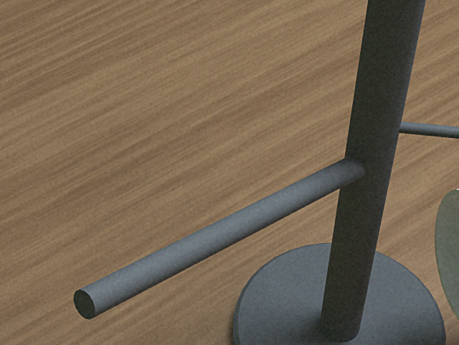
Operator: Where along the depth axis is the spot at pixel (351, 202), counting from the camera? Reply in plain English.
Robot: Around 578 mm.
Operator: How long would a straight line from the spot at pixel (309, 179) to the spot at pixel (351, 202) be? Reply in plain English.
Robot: It's about 57 mm.
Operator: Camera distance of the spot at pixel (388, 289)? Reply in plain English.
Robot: It's roughly 705 mm from the lens.
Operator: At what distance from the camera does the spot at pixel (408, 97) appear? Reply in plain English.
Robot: I'd estimate 839 mm.
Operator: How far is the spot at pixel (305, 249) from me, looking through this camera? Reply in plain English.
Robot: Depth: 725 mm.
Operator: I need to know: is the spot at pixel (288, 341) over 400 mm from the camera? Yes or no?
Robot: yes
